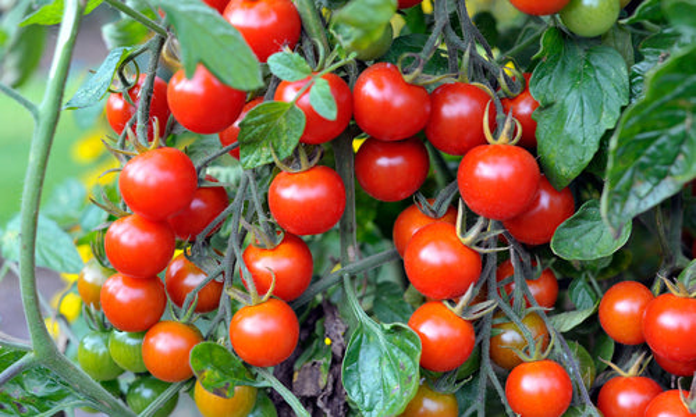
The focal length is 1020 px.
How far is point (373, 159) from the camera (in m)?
0.396
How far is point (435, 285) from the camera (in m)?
0.382
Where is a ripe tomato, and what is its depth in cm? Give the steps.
Position in the image: (440, 262)
Endpoints: (415, 234), (465, 291)
Size in pixels = √((465 − 415)² + (291 − 234)²) = 76 px
True size ≈ 2.8 cm
Depth = focal length × true size ÷ size in pixels = 1020 × 2.8 ÷ 76 = 37.6 cm
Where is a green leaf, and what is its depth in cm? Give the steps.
Position in the image: (575, 102)
Endpoints: (561, 188), (585, 41)
Size in pixels = √((585 − 561)² + (188 − 41)²) = 149 px
True size ≈ 5.5 cm
Depth = focal length × true size ÷ size in pixels = 1020 × 5.5 ÷ 149 = 37.7 cm
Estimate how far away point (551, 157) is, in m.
0.377
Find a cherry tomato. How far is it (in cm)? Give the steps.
Position in the image: (499, 180)
Endpoints: (457, 180), (538, 181)
Size in pixels = √((538 − 457)² + (181 − 180)²) = 81 px
True size ≈ 2.9 cm
Depth = focal length × true size ÷ size in pixels = 1020 × 2.9 ÷ 81 = 36.5 cm
